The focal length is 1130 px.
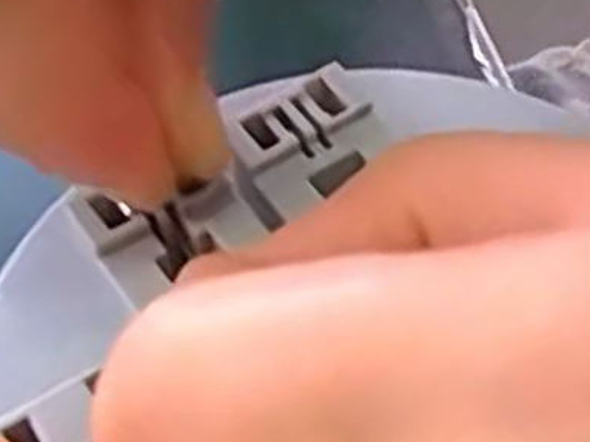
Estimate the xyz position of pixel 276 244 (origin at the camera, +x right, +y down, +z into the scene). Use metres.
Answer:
(-0.002, 0.003, 0.133)

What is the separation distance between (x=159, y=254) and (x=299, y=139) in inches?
1.01

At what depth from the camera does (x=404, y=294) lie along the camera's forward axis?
0.289ft

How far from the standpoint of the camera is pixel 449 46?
0.200 m

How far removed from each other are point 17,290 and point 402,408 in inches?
3.49

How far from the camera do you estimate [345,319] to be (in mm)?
88

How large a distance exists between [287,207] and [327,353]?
7.1 centimetres

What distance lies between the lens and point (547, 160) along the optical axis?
0.411ft

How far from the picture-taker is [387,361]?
0.275 ft

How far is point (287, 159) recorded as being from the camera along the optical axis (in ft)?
0.519

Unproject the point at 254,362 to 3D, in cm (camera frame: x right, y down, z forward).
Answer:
(-0.3, 1.1, 8.8)

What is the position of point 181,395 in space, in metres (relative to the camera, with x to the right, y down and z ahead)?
(-0.009, 0.014, 0.090)

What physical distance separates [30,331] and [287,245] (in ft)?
0.143

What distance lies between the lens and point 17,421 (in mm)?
134

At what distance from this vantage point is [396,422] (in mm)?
82
